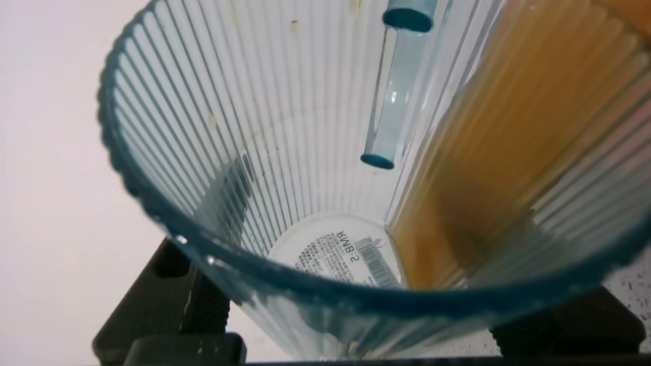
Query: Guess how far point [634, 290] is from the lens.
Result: Somewhere near 0.177 m.
